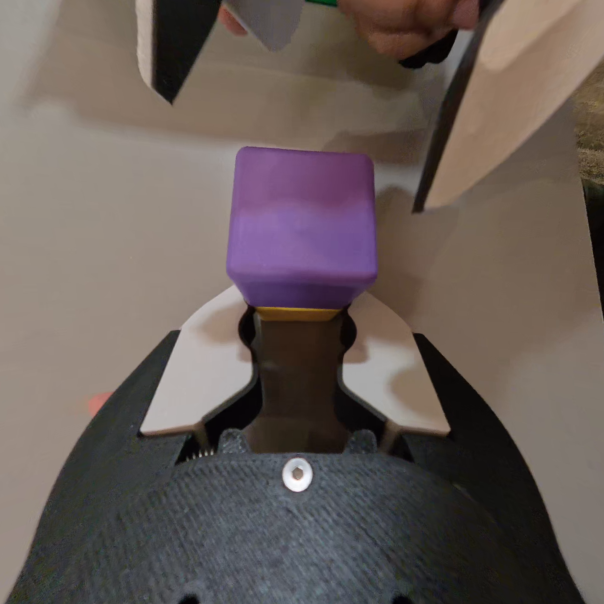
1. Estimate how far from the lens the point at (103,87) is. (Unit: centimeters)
17.3cm
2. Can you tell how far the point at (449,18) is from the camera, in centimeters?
9.9cm
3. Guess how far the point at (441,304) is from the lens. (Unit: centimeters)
15.6cm
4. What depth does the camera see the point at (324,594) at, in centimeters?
3.7cm
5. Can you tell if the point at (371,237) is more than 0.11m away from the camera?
No
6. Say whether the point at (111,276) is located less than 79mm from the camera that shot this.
No
